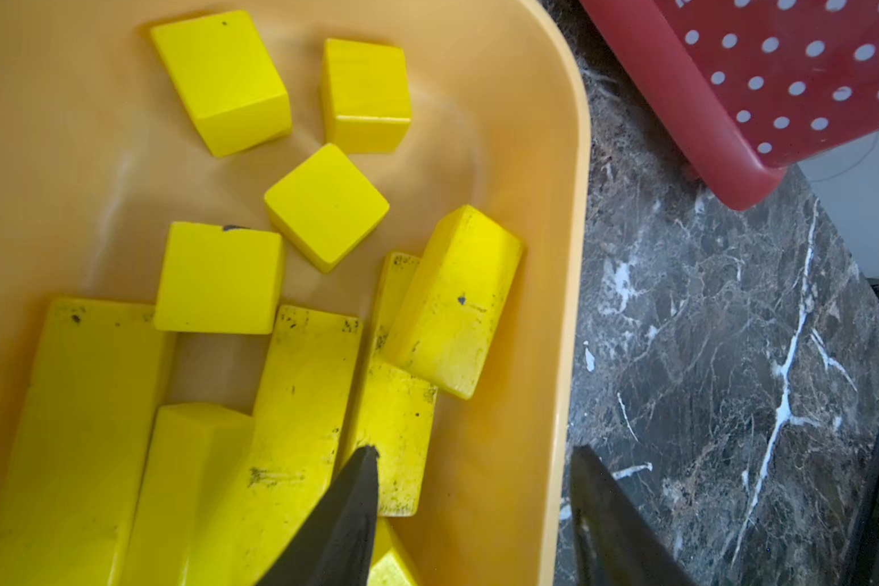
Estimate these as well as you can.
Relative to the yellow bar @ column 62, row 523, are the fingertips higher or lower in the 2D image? higher
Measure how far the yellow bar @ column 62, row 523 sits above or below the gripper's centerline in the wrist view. down by 2.3 centimeters
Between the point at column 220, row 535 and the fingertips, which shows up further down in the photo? the point at column 220, row 535
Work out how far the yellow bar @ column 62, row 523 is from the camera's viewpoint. 10.6 centimeters
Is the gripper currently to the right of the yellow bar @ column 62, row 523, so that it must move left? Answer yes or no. yes
